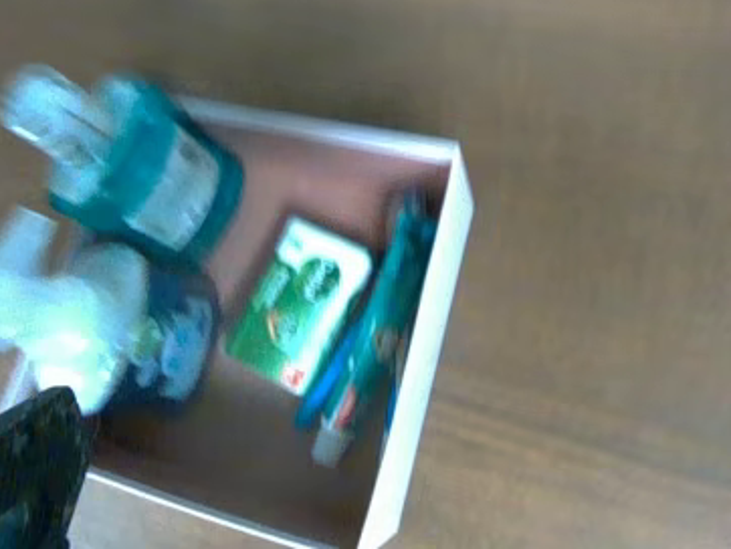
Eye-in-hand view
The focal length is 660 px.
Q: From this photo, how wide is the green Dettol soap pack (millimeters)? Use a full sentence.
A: To fit around the green Dettol soap pack, the fingers should spread 54 millimeters.
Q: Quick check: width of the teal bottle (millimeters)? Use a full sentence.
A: A grasp on the teal bottle requires a jaw opening of about 76 millimeters.
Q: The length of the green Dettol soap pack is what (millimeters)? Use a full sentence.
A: In the real world, the longest dimension of the green Dettol soap pack is about 87 millimeters.
